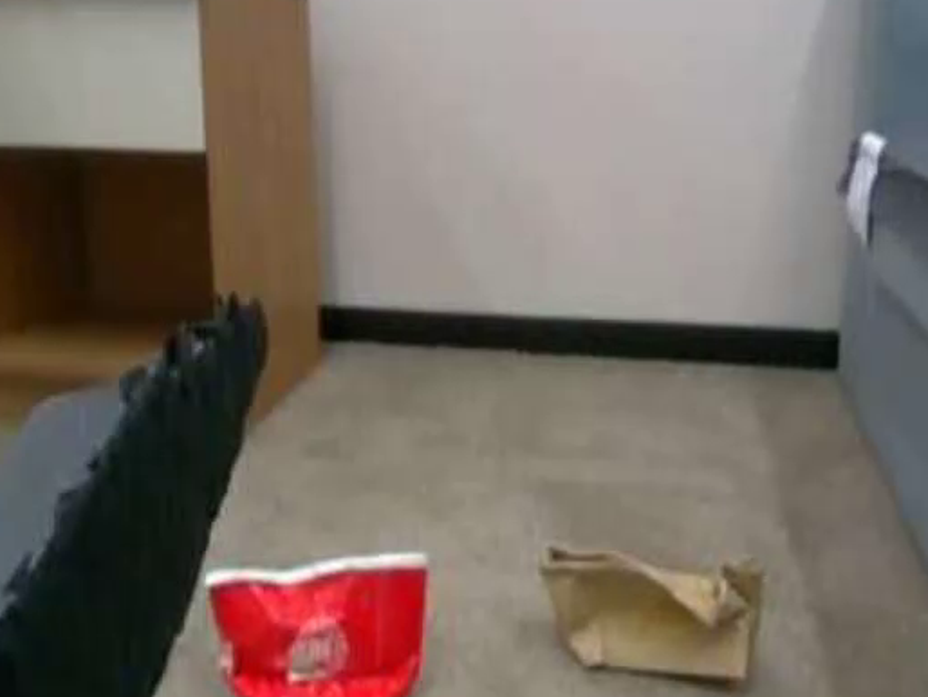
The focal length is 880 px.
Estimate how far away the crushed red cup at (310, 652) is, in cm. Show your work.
True size: about 15.0 cm
Edges: (222, 661), (424, 642)
Size in pixels = sqrt((424 - 222)^2 + (661 - 642)^2) = 203 px
Distance = focal length * true size / size in pixels = 880 * 15.0 / 203 = 65.0 cm
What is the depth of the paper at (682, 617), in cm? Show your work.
True size: about 16.9 cm
Edges: (553, 608), (757, 623)
Size in pixels = sqrt((757 - 553)^2 + (623 - 608)^2) = 205 px
Distance = focal length * true size / size in pixels = 880 * 16.9 / 205 = 72.5 cm
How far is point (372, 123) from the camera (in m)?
1.428
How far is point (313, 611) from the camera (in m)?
0.671
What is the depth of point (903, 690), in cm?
72.3
